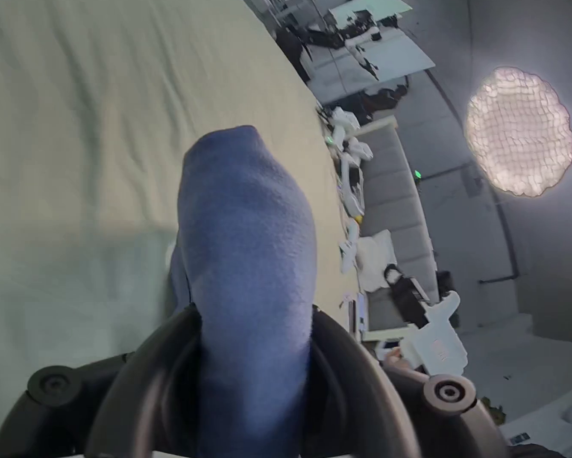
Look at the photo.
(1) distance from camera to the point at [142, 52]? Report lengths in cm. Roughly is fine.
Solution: Its depth is about 21cm.
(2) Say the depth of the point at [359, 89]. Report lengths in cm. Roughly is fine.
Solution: Somewhere near 255cm.
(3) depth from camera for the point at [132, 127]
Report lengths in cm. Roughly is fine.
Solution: The point at [132, 127] sits about 20cm away.
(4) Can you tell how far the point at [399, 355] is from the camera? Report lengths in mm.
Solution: The point at [399, 355] sits about 379mm away.
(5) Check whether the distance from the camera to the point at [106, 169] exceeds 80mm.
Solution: yep
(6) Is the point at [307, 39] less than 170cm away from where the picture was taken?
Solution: nope
